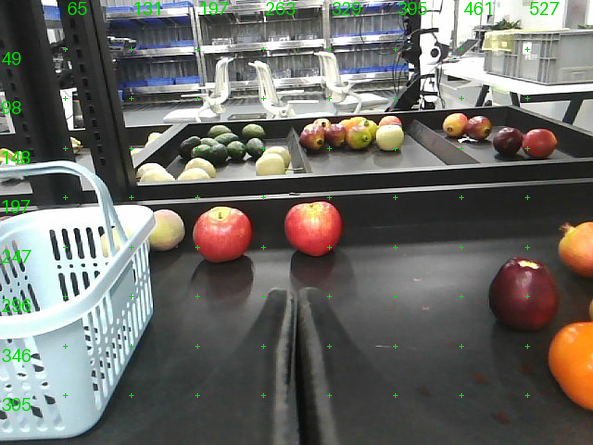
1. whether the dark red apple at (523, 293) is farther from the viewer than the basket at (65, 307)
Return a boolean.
True
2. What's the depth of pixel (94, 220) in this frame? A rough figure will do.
Estimated at 0.62 m.
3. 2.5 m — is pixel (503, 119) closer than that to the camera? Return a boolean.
True
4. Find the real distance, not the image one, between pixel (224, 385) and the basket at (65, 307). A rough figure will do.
roughly 0.36 m
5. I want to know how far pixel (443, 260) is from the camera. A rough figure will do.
Roughly 0.74 m.
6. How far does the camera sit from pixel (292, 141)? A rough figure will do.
The depth is 1.46 m.
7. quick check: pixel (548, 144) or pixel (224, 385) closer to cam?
Looks like pixel (224, 385).
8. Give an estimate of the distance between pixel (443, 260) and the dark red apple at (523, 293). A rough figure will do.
0.22 m
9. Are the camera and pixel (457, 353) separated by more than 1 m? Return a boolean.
False
